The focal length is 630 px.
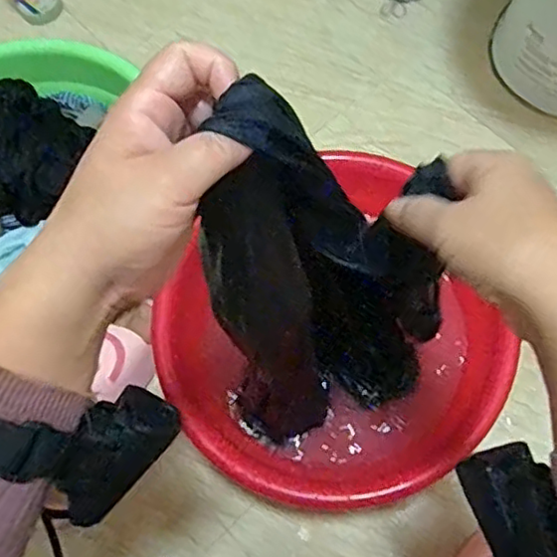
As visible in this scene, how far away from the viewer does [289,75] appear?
35.09 inches

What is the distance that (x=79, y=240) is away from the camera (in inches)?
11.36

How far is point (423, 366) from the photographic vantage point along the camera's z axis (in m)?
0.694

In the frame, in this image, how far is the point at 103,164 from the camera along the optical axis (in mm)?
292

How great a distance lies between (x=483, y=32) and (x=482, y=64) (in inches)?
2.43

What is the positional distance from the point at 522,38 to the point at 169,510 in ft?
2.388

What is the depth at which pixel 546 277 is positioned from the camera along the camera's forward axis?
26.2 centimetres

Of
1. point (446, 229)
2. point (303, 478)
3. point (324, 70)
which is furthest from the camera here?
point (324, 70)

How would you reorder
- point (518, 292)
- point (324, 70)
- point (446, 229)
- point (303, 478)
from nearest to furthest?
point (518, 292)
point (446, 229)
point (303, 478)
point (324, 70)

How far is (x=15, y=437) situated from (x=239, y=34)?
750mm

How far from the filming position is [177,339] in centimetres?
66.3

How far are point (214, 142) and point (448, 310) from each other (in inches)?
18.70

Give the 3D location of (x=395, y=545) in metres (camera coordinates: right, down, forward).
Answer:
(0.128, 0.288, 0.689)

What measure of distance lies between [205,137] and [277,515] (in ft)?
1.711

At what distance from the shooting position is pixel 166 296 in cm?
65.8

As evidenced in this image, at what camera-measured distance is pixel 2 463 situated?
11.92 inches

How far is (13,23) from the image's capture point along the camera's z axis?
1.037 meters

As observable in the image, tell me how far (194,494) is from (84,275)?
0.505 meters

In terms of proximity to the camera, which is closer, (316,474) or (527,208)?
(527,208)

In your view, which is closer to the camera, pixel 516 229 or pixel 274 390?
pixel 516 229

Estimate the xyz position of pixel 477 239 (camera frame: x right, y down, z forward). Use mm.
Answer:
(93, -18, 287)

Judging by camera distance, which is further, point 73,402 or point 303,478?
point 303,478

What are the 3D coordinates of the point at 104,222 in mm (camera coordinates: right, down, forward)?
(-75, -25, 286)
